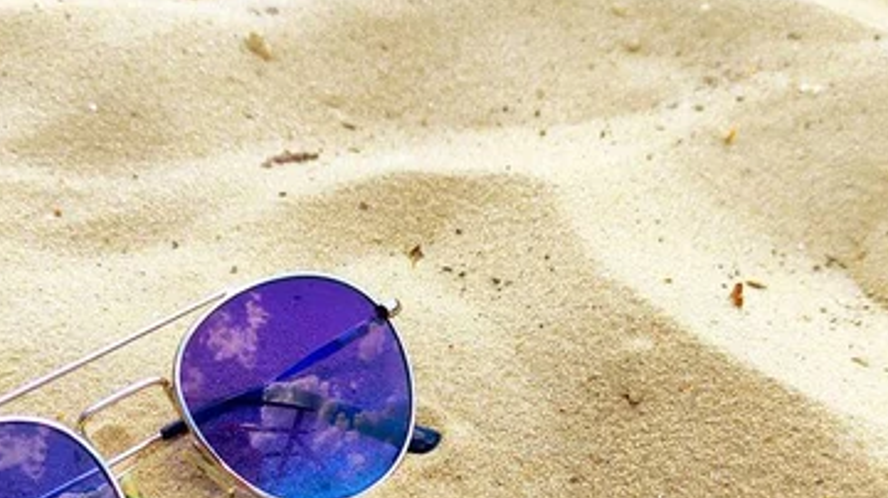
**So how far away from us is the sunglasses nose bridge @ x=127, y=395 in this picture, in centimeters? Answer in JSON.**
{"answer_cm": 35.0}

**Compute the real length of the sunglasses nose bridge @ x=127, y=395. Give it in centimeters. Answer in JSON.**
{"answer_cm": 2.1}

